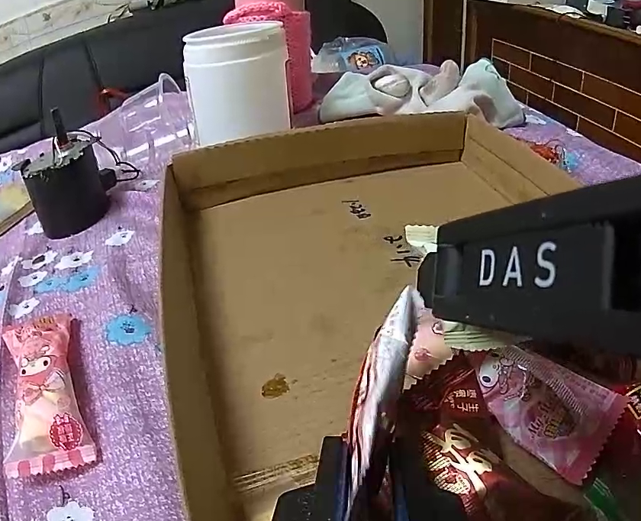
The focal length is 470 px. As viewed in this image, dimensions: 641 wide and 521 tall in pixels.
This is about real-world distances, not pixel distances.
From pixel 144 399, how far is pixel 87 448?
32 mm

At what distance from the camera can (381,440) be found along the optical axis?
10.5 cm

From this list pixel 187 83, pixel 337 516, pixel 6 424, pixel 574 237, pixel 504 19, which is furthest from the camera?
pixel 504 19

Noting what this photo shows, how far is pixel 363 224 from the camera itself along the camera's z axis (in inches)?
10.26

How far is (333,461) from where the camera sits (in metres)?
0.100

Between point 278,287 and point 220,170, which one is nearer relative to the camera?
point 278,287

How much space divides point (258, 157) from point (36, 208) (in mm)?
173

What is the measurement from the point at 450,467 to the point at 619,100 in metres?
0.960

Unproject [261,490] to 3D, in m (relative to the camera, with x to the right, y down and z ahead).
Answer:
(-0.021, 0.074, 0.140)

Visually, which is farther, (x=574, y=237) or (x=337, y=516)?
(x=337, y=516)

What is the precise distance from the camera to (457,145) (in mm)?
319

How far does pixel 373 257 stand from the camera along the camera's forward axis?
236 mm

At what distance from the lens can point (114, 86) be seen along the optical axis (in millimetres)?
1194

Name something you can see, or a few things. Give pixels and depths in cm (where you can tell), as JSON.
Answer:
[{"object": "pink packet", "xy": [47, 397], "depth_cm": 16.5}, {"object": "white jar", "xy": [238, 80], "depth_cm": 33.5}, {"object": "black cup", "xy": [66, 191], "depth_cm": 29.6}, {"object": "shallow cardboard box", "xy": [188, 290]}]

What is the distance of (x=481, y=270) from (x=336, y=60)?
45.43 inches

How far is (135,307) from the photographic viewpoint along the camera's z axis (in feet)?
0.730

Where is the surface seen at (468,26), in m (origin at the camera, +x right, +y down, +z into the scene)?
(0.430, -0.733, 1.263)

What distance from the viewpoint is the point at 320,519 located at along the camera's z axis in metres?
0.079
